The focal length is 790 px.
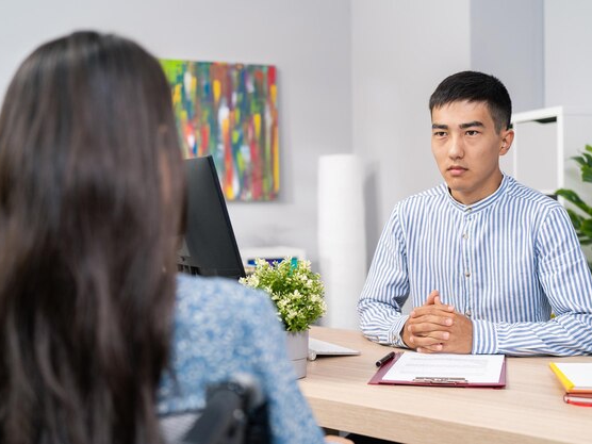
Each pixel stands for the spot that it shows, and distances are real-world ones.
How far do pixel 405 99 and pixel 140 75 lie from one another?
4138 millimetres

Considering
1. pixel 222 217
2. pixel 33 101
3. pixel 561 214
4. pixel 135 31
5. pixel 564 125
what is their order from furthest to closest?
1. pixel 135 31
2. pixel 564 125
3. pixel 561 214
4. pixel 222 217
5. pixel 33 101

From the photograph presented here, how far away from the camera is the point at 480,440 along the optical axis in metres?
1.33

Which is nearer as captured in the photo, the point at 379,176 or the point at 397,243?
the point at 397,243

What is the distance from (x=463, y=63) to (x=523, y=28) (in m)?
0.40

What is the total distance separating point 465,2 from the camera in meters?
4.29

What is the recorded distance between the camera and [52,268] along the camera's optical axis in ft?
2.50

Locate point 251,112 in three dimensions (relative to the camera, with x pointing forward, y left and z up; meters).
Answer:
(4.93, 0.27, 0.68)

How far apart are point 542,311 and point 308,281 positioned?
865 mm

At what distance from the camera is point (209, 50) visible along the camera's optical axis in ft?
15.9

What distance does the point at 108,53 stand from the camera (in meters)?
0.80

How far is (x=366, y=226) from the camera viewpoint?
523 centimetres

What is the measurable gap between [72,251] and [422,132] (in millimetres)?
4051

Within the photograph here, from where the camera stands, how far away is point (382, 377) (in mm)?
1678

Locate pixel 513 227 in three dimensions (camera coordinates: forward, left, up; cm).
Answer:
(224, -62, -2)

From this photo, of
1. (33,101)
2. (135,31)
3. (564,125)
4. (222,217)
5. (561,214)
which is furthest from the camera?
(135,31)

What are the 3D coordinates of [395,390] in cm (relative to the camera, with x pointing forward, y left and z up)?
(159, -20, -34)

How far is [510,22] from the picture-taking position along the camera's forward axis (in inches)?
172

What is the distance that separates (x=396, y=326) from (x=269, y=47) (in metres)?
3.32

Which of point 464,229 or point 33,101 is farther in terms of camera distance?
point 464,229

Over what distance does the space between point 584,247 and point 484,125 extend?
1600 millimetres

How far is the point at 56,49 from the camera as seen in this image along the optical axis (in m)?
0.80

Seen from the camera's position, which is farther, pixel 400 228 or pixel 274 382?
pixel 400 228
